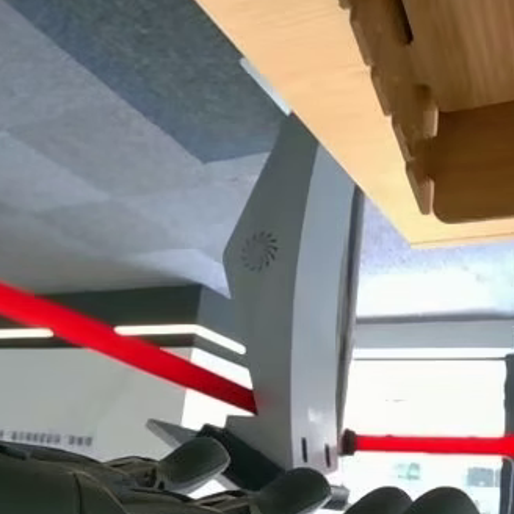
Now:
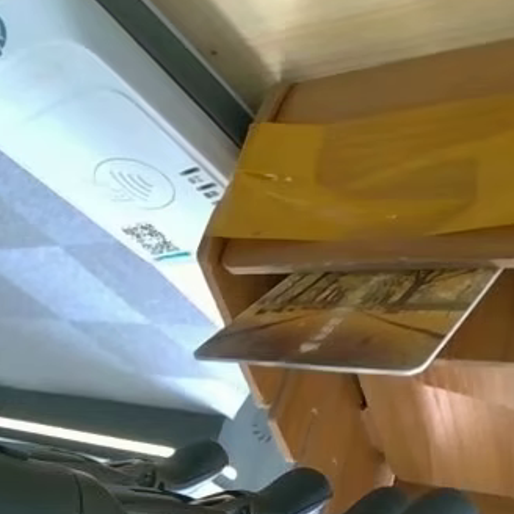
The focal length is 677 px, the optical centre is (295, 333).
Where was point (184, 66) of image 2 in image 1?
out of view
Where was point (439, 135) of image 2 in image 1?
out of view
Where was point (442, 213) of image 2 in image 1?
out of view
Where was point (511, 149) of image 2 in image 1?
out of view
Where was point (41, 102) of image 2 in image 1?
out of view
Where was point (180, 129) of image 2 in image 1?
out of view
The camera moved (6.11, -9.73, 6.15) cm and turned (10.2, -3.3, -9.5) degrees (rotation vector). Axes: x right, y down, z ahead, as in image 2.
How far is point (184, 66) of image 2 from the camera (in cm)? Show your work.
Same point in image 1: out of view, so can't triangulate
Depth by eye ≈ 20.2 cm
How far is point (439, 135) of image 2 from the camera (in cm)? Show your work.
Same point in image 1: out of view, so can't triangulate
Depth by eye ≈ 17.1 cm
